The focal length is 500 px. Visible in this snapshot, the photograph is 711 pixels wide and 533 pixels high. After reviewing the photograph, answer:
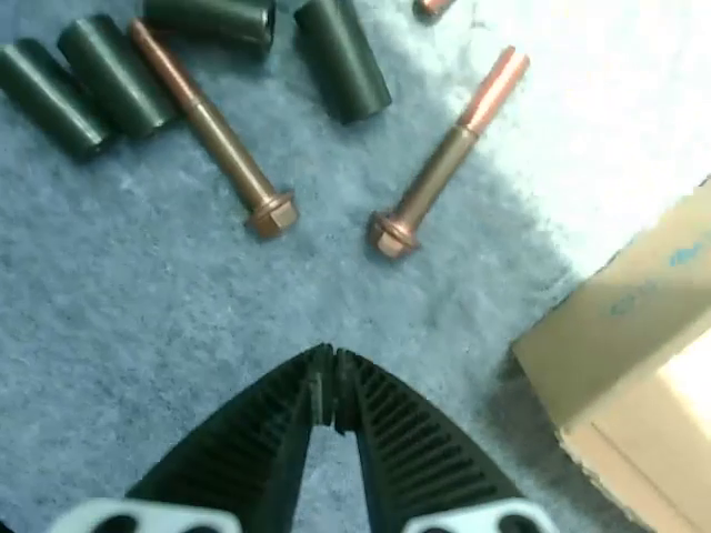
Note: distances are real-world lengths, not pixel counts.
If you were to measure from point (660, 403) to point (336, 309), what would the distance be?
135mm

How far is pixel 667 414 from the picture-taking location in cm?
20.3

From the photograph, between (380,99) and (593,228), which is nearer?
(380,99)

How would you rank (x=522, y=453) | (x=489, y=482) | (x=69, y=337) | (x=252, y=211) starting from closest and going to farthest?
(x=489, y=482)
(x=252, y=211)
(x=69, y=337)
(x=522, y=453)

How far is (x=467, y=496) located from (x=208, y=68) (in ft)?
0.462

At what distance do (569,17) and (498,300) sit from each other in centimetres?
9.5

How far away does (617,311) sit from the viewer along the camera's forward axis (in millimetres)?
158

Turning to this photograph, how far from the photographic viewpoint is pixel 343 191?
17.0cm

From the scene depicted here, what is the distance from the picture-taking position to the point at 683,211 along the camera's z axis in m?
0.167

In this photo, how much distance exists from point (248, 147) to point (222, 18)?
0.127 ft

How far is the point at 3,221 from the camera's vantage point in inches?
6.78

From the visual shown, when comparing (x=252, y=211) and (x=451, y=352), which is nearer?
(x=252, y=211)

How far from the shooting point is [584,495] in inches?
8.56

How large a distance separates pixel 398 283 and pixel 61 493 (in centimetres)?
16.9

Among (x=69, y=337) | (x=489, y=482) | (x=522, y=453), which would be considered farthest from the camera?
(x=522, y=453)

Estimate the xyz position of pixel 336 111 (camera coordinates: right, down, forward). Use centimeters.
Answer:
(-1.0, -5.0, 16.2)

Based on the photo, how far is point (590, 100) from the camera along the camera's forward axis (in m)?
0.162

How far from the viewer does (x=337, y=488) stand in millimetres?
213

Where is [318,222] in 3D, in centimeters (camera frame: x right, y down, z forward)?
(-1.7, -1.6, 17.4)

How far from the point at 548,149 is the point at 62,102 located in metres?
0.151

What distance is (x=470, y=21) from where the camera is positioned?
15.4 centimetres

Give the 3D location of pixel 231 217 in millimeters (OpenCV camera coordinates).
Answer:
(-47, -17, 173)

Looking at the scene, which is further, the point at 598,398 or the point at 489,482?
the point at 598,398
